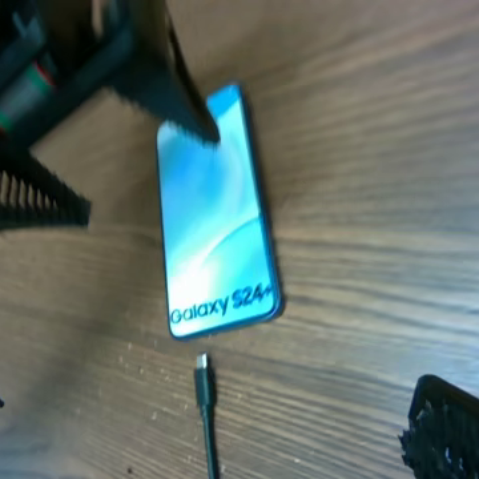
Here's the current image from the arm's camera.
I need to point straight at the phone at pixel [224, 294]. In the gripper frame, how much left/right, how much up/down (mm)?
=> The gripper should go 11 mm to the right and 60 mm down.
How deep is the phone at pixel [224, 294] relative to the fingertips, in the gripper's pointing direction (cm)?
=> I'd say 13.8 cm.
